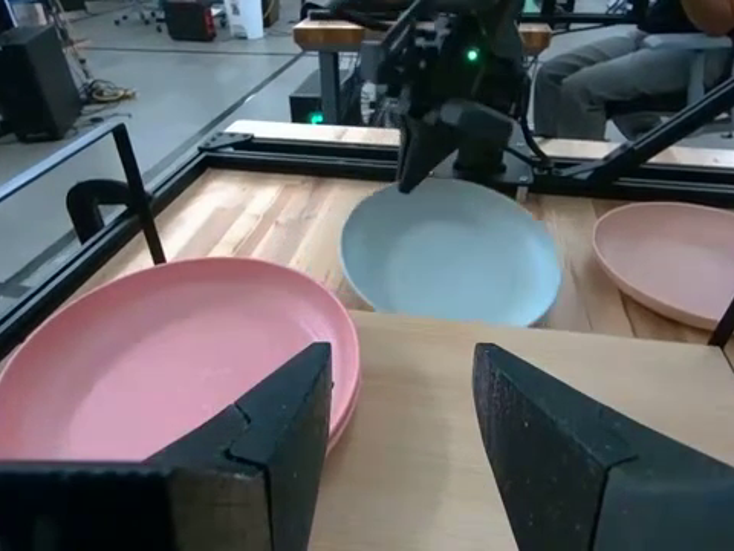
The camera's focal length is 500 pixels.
- camera-to-spot at pixel (387,199) distance: 51.9 centimeters
- 3D dist the spot at pixel (539,492) to the spot at pixel (101,199): 59.8 centimeters
- distance the spot at pixel (387,199) to the spot at pixel (488,80): 16.7 centimeters
- Distance (the spot at pixel (168,256), the spot at pixel (214,401)): 27.0 centimeters
- estimated depth of the spot at pixel (539,492): 7.5 centimeters
- estimated depth of the spot at pixel (101,199): 56.0 centimeters
- lens-to-spot at pixel (214,401) distance: 29.3 centimeters
